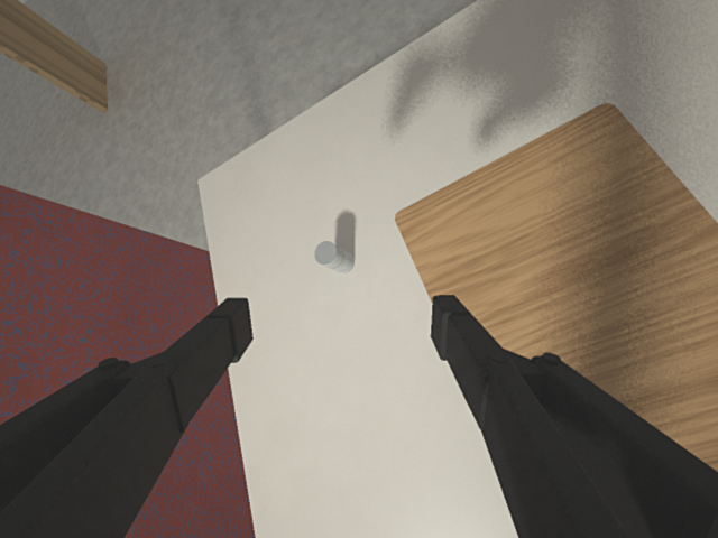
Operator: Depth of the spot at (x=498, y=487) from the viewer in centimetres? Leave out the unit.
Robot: 28.6
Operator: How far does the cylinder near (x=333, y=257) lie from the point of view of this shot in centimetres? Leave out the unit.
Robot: 34.2
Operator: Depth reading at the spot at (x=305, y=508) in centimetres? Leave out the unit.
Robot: 34.8
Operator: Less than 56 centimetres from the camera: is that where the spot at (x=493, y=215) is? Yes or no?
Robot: Yes.
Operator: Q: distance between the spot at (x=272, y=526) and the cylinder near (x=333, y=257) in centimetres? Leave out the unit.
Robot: 32.1
